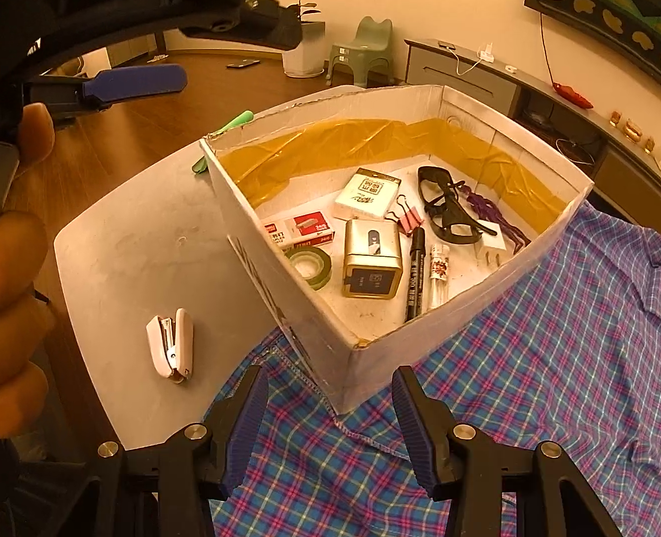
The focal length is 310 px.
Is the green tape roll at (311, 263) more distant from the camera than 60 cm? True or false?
false
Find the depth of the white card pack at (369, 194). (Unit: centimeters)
Estimated at 32.4 cm.
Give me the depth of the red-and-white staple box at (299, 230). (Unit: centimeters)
Roughly 30.4 cm from the viewpoint.
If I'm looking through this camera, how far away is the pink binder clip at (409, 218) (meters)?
About 0.322 m.
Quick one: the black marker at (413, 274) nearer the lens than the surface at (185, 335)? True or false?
false
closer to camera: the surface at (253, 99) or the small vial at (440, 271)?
The small vial at (440, 271) is in front.
